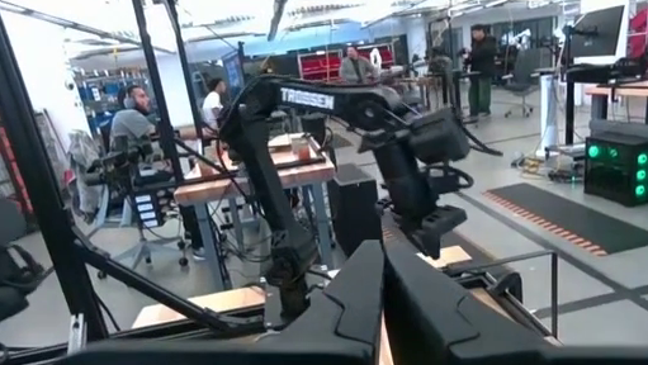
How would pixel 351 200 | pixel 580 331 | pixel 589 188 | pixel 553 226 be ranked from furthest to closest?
pixel 589 188, pixel 553 226, pixel 351 200, pixel 580 331

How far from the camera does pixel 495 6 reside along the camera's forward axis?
17.440ft

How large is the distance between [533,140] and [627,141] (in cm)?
204.3

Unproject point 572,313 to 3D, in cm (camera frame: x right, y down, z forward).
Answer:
(124.9, 65.9, 198.6)

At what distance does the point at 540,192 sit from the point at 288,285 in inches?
142.68

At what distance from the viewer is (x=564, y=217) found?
3125 mm

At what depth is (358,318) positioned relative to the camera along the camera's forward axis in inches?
2.52

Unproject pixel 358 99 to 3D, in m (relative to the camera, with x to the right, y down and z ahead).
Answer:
(0.050, -0.119, 0.592)

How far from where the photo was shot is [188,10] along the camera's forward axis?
4756mm

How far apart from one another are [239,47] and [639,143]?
3.868 meters

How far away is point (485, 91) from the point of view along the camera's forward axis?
524.7 cm

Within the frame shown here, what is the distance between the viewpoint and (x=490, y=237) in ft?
9.815

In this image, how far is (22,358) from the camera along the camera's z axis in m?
0.776

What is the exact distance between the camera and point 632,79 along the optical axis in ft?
11.186

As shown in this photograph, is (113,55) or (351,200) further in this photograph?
(113,55)

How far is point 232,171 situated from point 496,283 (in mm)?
1651

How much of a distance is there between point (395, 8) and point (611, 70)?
8.952 feet

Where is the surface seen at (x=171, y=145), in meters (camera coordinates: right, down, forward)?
(-0.738, -0.181, 2.028)

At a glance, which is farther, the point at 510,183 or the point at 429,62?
the point at 429,62

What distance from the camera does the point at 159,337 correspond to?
0.792 m

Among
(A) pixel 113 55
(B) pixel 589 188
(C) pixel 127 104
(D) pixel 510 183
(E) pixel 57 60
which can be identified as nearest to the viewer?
(C) pixel 127 104

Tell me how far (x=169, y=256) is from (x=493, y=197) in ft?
9.521

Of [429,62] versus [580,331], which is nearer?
[580,331]
